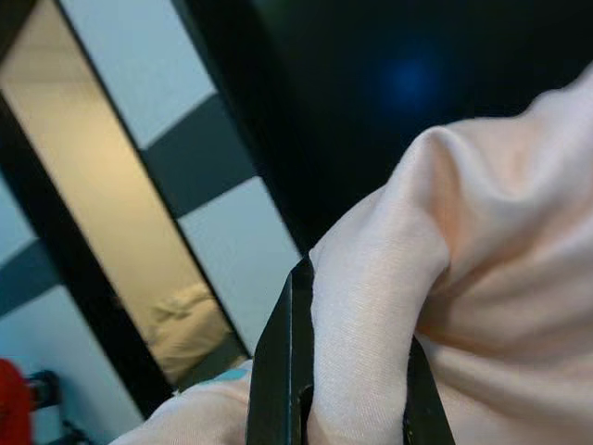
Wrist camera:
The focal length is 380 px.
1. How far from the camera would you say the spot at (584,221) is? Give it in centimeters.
7.7
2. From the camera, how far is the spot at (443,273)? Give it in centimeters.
7.4
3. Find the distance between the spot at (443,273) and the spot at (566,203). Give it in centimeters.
2.9
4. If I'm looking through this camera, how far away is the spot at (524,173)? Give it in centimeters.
7.9
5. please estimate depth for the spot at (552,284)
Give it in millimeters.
76
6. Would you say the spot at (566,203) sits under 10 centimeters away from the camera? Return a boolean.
true
